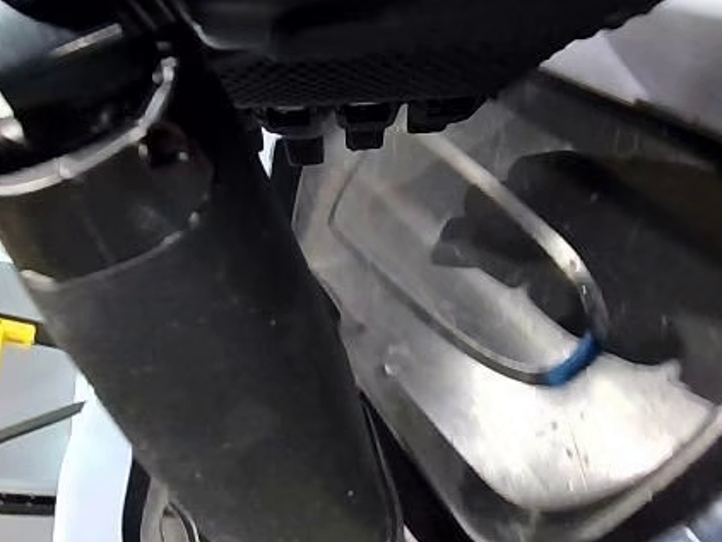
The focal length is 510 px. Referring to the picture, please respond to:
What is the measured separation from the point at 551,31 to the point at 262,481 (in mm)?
71

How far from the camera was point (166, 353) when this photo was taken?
0.206 ft

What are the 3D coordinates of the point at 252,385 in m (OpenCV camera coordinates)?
(-0.015, 0.015, 0.069)

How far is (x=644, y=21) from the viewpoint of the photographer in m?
0.15

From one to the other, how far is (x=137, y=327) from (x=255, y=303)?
1.5 centimetres

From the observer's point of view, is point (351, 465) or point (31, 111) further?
point (351, 465)

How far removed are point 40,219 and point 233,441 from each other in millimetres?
39

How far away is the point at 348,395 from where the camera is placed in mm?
84

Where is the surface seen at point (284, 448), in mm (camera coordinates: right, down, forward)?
(-11, 26, 75)

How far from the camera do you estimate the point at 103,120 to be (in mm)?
53

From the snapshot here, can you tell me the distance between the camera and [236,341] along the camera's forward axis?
0.215 feet

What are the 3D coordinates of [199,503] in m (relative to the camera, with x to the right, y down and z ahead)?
(-0.026, 0.037, 0.080)

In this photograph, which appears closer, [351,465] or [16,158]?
[16,158]

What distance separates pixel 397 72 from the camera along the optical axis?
70 millimetres

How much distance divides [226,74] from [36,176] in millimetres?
27

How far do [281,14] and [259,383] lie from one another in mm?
45

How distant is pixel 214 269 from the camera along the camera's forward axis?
61 millimetres

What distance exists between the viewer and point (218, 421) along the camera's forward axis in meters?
0.07

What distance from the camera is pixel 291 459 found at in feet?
0.25
